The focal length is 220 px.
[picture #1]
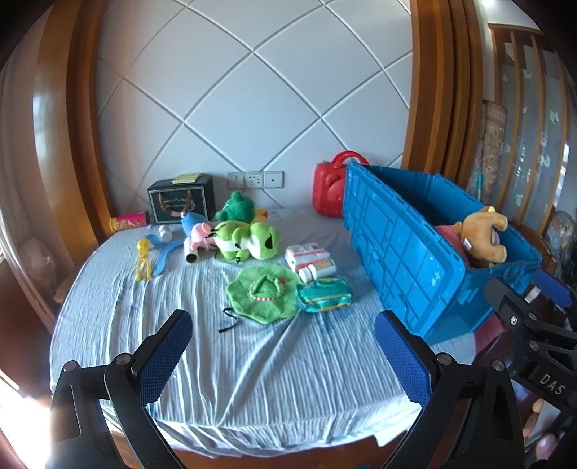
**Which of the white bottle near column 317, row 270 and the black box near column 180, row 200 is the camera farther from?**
The black box

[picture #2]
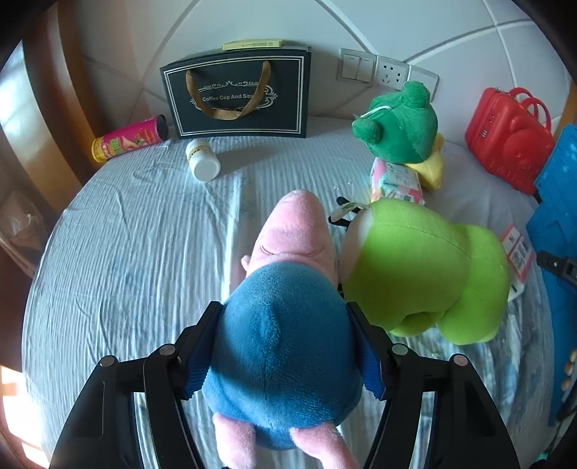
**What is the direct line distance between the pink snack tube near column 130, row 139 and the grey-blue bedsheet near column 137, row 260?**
12.5 in

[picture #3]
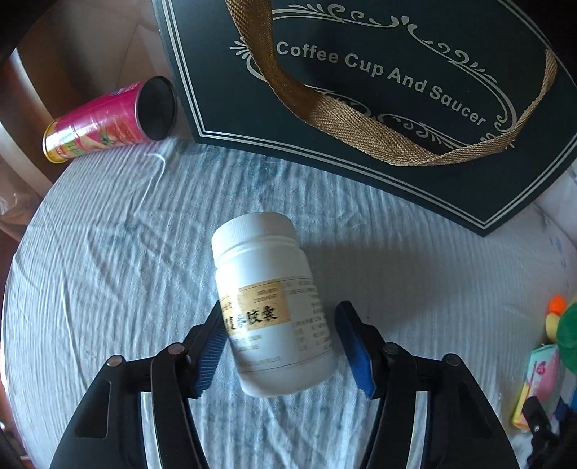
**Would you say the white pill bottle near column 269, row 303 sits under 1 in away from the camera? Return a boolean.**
False

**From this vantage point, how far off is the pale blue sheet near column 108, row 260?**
5.2 in

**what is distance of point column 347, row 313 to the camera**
3.9 in

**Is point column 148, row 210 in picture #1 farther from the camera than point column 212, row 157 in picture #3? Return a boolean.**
True

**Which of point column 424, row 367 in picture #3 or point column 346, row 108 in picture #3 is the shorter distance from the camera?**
Point column 424, row 367 in picture #3

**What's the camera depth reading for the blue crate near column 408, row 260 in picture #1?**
14.8 in

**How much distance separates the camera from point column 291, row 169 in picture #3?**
6.3 in

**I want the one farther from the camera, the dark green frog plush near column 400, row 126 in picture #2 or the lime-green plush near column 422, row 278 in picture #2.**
The dark green frog plush

